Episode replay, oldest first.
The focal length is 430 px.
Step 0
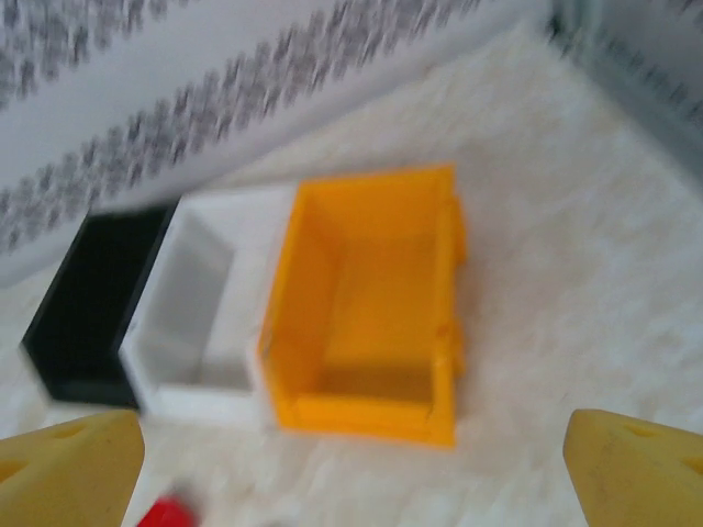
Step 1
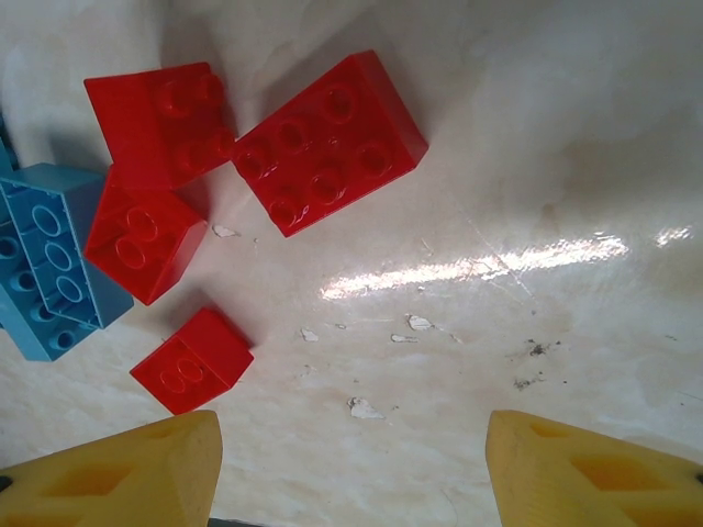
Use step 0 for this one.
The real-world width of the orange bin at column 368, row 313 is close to 122mm.
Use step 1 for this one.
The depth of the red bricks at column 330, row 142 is 114mm.
